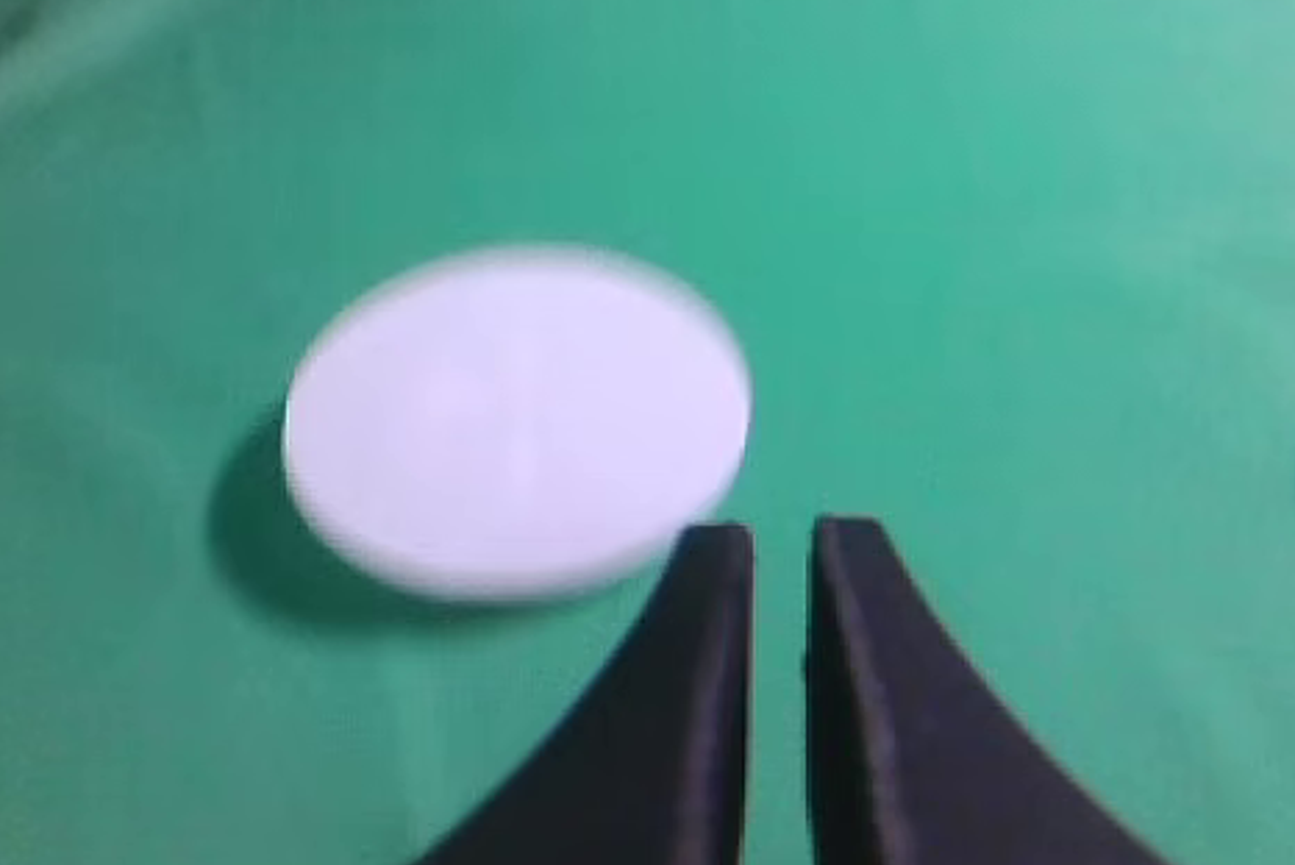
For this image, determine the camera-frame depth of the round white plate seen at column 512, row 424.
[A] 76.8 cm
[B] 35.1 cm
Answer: [B] 35.1 cm
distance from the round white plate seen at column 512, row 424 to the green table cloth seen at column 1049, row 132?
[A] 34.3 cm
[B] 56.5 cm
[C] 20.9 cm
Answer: [C] 20.9 cm
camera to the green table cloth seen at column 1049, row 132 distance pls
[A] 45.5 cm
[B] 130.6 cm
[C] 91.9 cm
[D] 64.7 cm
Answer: [A] 45.5 cm
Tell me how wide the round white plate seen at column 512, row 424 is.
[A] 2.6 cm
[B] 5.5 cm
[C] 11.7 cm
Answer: [C] 11.7 cm
